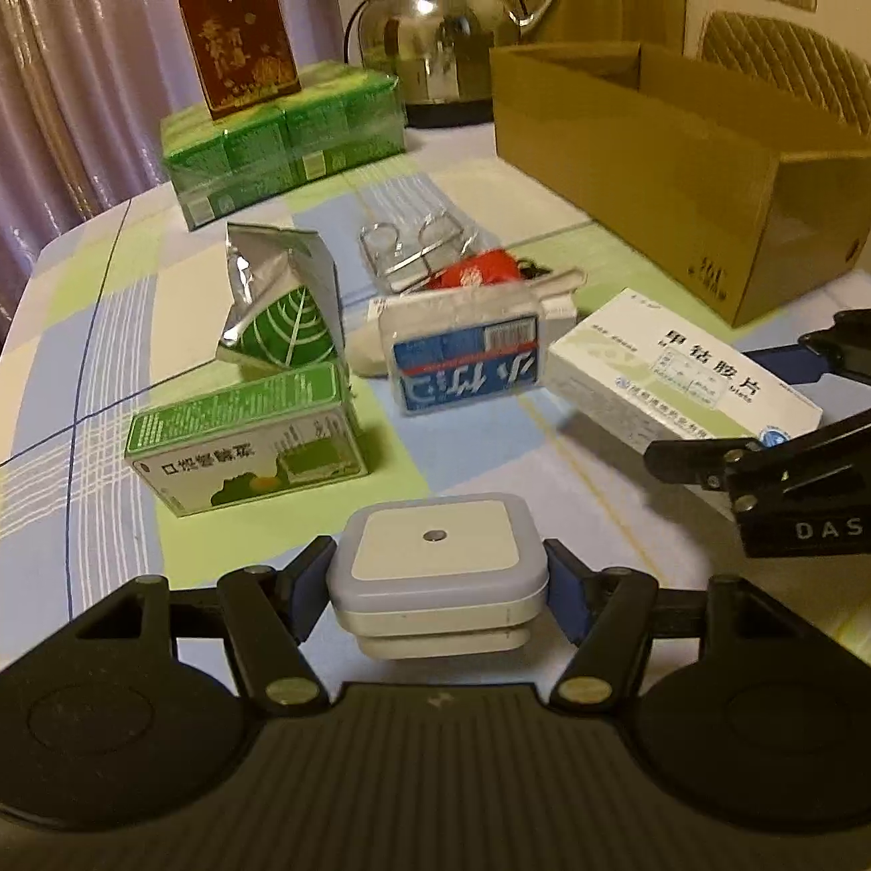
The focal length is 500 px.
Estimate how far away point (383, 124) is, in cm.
47.5
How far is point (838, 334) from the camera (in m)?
0.172
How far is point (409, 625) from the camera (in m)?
0.117
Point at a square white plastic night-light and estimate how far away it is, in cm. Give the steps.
Position in the image: (436, 577)
Edges: (328, 586), (548, 567)
Size in pixels = √((548 − 328)² + (586 − 567)²) = 221 px
Physical size ≈ 5.5 cm
Depth = focal length × physical size / size in pixels = 500 × 5.5 / 221 = 12.4 cm
